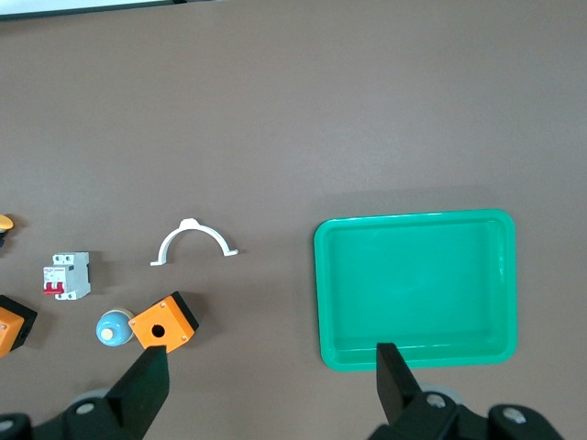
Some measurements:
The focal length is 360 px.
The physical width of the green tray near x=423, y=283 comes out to 329 millimetres.
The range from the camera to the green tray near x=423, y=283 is 618 millimetres.
